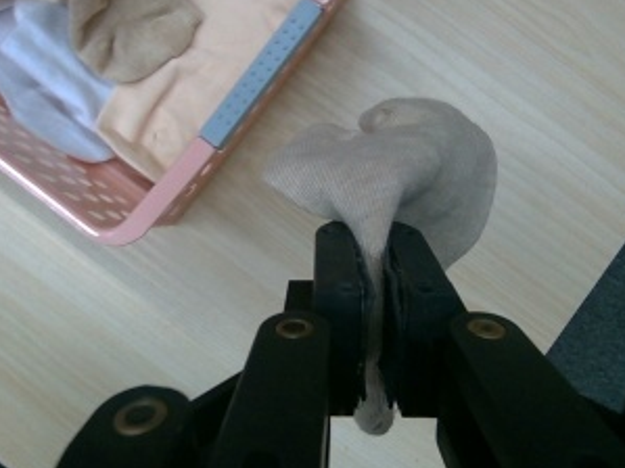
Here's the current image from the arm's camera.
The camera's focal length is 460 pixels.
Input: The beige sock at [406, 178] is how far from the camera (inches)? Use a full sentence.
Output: The z-distance from the camera to the beige sock at [406, 178] is 4.3 inches.
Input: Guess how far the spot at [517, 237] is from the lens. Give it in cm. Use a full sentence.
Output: From the lens, the spot at [517, 237] is about 28.4 centimetres away.
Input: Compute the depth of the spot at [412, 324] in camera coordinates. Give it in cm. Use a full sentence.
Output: The distance from the camera to the spot at [412, 324] is 7.6 centimetres.
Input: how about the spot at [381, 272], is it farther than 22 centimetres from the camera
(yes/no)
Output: No.
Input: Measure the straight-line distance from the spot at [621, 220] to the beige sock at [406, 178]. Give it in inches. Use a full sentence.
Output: The distance of the spot at [621, 220] from the beige sock at [406, 178] is about 9.7 inches.
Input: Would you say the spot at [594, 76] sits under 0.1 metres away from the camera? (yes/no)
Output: No.
